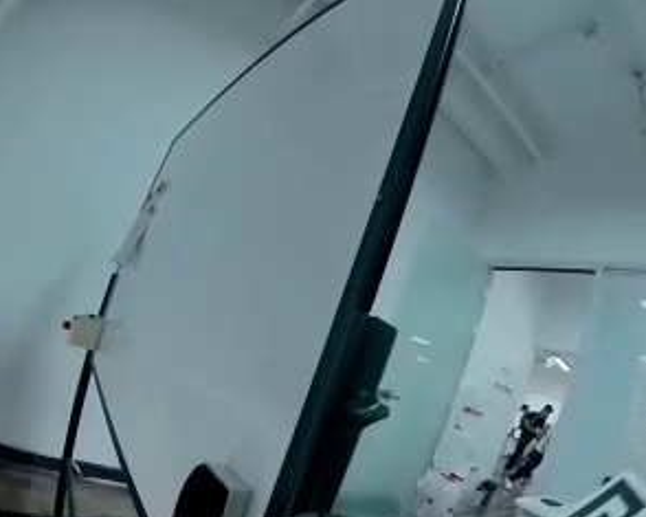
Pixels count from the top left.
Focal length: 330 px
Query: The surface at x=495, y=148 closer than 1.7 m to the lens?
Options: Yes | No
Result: No
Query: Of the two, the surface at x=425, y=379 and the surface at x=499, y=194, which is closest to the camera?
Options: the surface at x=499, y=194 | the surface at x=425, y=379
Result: the surface at x=425, y=379
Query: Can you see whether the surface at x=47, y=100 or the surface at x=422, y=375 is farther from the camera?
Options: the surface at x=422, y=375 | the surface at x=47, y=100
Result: the surface at x=422, y=375
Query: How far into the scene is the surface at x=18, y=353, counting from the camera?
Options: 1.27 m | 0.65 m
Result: 1.27 m
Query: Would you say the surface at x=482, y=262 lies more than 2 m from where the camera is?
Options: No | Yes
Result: Yes
